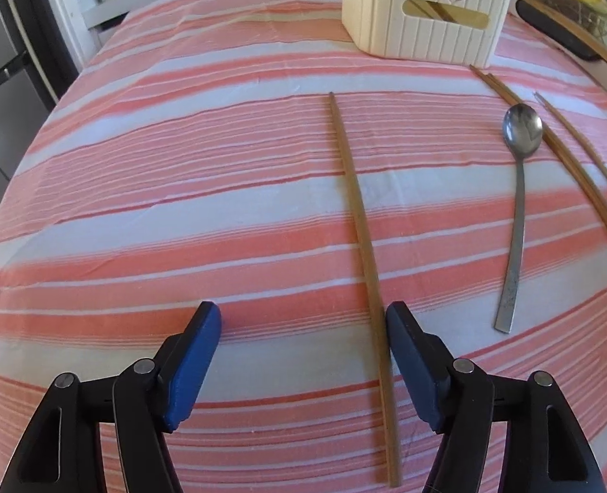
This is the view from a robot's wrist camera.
I want to know how far the surface at (248, 258) is from the camera. Answer in mm.
Answer:
136
From this vantage point, how far off is the surface at (235, 0)? Answer in mm.
Answer:
351
If I drew a straight line from the surface at (437, 227) to the surface at (235, 0), how long would it be? Answer in mm.
Answer:
480
Report the point-to-point distance between the surface at (472, 334) and the surface at (248, 258). Answer in mm.
Answer:
109
Which of the surface at (472, 334) and the surface at (85, 32) is the camera farther from?
Answer:
surface at (85, 32)
Give me the range from the camera to the surface at (321, 252). Answer in mm.
Answer:
136
